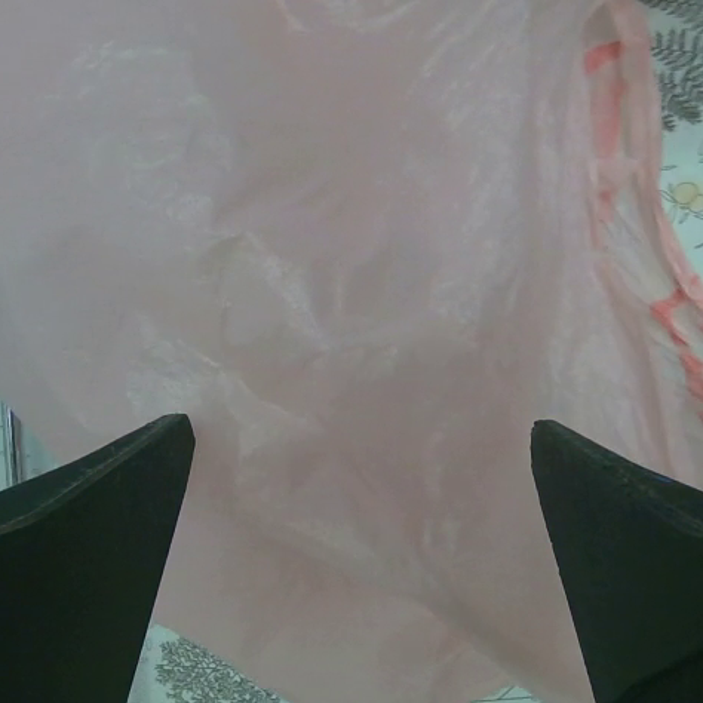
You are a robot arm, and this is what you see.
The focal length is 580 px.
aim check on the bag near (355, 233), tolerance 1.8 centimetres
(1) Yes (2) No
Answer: 2
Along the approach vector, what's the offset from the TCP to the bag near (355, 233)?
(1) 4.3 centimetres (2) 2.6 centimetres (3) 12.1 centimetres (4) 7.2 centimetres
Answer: 3
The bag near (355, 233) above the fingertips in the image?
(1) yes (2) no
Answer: 1
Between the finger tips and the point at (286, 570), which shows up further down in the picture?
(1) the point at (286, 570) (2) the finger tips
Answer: 1
